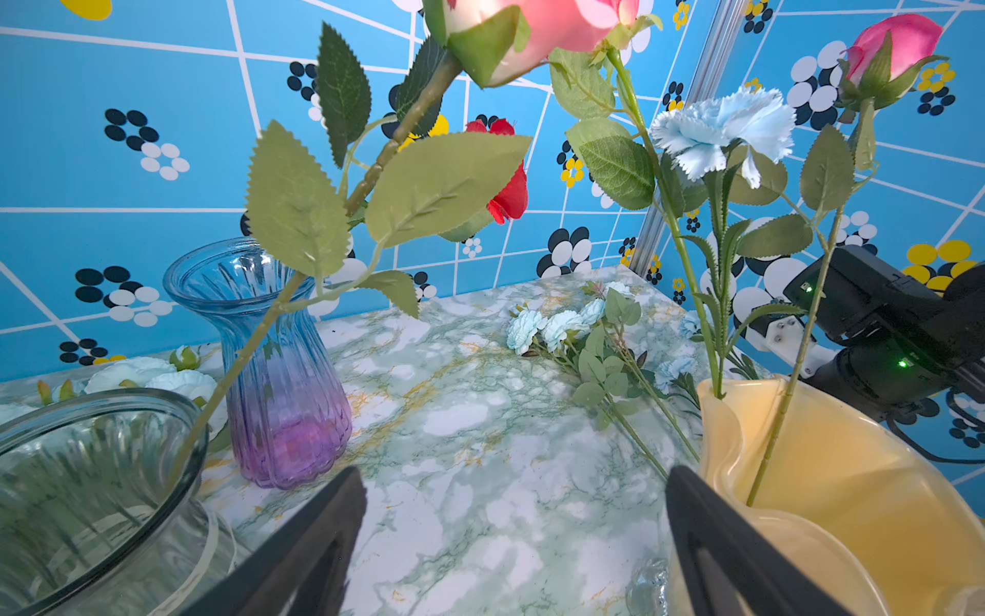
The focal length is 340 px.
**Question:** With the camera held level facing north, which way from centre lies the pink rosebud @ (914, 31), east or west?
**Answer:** East.

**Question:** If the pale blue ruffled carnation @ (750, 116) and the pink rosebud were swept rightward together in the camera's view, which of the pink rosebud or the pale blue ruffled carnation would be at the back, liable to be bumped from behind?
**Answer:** The pale blue ruffled carnation.

